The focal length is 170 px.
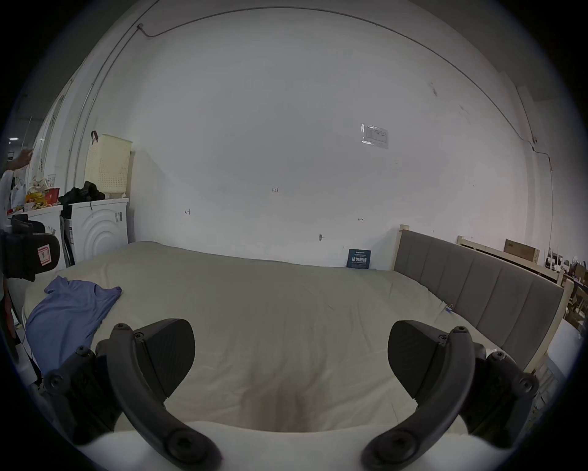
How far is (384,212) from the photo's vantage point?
3.759 feet

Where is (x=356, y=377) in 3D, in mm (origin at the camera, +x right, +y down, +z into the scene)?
(150, 344, 312)

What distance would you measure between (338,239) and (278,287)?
60.2 centimetres

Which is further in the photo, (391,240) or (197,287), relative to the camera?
(391,240)

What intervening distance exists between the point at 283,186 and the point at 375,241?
76.3cm

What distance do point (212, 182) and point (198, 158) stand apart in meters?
0.223

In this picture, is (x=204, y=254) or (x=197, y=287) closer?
(x=197, y=287)

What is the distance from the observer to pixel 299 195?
3.669ft

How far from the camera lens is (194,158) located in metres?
1.052

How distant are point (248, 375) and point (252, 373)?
0.012 m

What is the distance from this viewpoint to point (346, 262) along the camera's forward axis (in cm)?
120.3

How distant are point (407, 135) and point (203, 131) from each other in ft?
5.149

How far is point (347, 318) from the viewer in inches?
21.95

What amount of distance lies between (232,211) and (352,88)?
4.291ft

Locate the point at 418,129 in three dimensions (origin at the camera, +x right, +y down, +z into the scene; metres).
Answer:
(1.037, -0.882, 1.029)

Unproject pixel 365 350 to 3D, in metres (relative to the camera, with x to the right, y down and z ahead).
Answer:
(0.204, 0.328, 0.402)

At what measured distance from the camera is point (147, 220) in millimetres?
1116

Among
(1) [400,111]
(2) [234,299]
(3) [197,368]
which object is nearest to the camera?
(3) [197,368]

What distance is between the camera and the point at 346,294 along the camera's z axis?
73.5 cm

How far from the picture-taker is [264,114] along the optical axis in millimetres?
1013

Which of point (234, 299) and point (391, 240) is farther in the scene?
point (391, 240)

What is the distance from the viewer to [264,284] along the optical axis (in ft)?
2.538

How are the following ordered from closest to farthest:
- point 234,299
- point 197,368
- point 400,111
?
point 197,368 < point 234,299 < point 400,111
